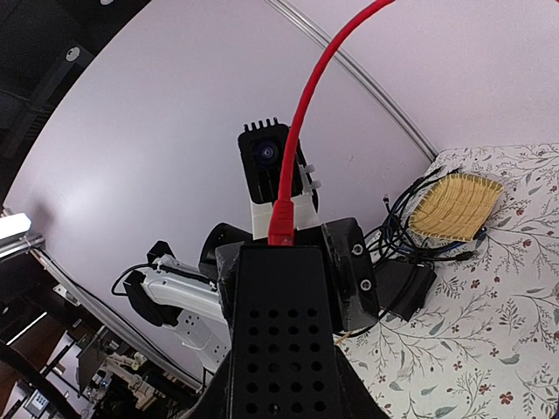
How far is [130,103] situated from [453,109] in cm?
83.0

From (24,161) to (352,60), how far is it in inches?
40.74

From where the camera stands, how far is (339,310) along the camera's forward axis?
15.6 cm

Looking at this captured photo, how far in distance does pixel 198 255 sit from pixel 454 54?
2.550 ft

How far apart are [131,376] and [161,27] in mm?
1505

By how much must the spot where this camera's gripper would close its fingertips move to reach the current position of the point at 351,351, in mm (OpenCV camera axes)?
(133, 221, 422)

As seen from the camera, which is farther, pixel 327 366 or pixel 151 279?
pixel 151 279

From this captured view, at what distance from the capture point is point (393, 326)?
48.0cm

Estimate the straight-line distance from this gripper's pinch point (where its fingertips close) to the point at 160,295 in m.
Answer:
0.340

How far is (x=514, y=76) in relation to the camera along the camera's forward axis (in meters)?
0.374

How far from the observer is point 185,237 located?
0.775m

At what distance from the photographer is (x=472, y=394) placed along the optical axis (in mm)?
263

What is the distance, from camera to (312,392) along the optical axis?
2.37 inches

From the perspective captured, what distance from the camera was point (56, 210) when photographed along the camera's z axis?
718 millimetres

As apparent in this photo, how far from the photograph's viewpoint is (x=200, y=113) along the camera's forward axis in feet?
2.433

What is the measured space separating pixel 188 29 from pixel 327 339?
871 mm

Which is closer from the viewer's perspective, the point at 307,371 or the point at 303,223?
the point at 307,371

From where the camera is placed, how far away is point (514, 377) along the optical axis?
0.232 meters

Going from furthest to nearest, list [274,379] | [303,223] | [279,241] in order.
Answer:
[303,223] > [279,241] > [274,379]

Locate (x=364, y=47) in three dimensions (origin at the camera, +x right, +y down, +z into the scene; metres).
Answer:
(0.213, -0.411, 0.665)

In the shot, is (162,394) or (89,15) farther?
(89,15)

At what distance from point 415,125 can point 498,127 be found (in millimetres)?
304

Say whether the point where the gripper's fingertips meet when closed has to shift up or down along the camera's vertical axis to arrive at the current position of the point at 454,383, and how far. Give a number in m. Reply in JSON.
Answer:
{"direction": "down", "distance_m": 0.176}

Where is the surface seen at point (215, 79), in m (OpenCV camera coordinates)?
(-0.176, -0.344, 0.735)

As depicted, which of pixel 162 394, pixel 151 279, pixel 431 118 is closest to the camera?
pixel 151 279

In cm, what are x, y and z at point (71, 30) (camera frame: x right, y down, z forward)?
(-219.1, -185.2, 218.1)

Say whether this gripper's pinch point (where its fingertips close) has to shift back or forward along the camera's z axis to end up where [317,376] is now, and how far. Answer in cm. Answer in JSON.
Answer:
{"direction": "back", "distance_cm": 3.0}
